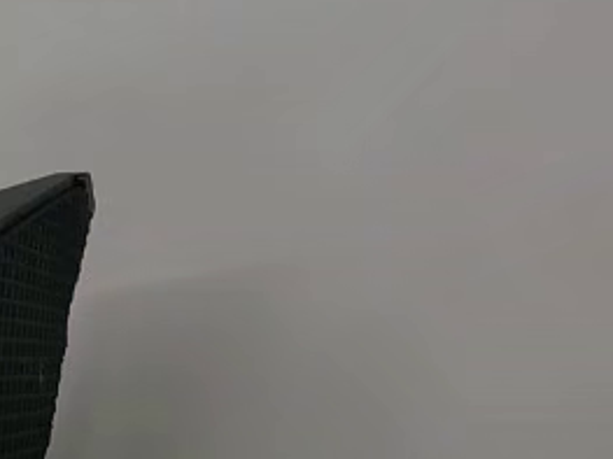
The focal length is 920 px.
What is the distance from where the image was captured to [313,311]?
127mm

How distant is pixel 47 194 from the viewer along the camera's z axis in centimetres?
9.1

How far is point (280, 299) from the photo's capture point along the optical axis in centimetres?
12.7

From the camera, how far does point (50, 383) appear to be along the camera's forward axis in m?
0.088

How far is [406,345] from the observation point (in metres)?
0.123

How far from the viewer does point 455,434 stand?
0.115 meters
